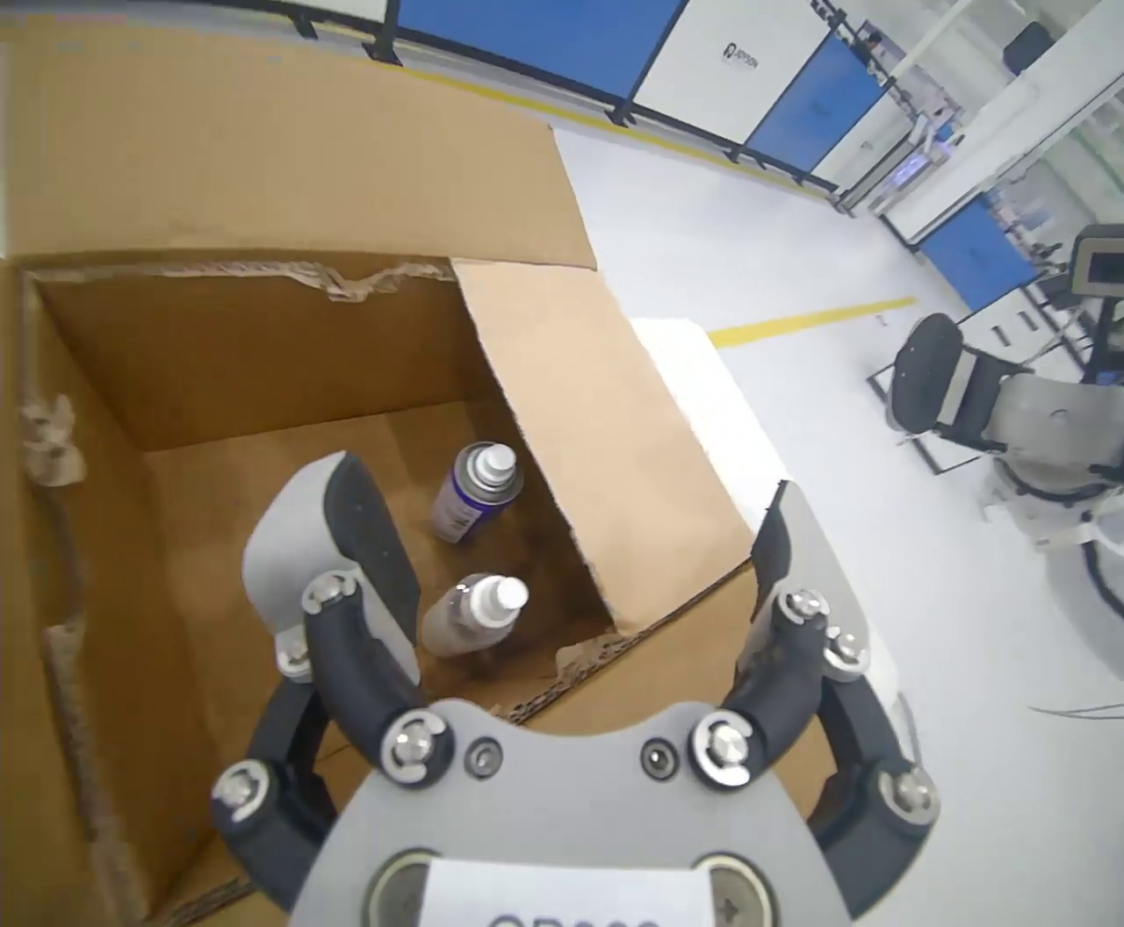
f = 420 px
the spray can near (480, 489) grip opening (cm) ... 4.1
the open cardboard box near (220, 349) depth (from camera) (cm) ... 22.0
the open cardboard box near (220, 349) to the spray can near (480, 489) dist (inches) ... 6.4
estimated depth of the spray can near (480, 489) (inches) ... 10.1
